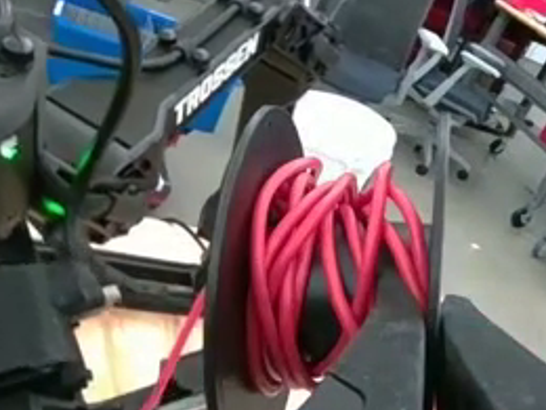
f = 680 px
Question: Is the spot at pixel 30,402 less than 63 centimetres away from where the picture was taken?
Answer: Yep

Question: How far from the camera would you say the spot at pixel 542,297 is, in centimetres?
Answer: The camera is 304.0 centimetres from the spot at pixel 542,297.

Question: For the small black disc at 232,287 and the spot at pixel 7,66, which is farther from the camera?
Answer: The spot at pixel 7,66 is deeper.

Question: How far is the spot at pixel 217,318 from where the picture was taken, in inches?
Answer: Maybe 4.4 inches.

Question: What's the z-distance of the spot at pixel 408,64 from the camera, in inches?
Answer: Somewhere near 131.6 inches.

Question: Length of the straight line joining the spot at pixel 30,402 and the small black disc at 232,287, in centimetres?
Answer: About 16.9 centimetres.

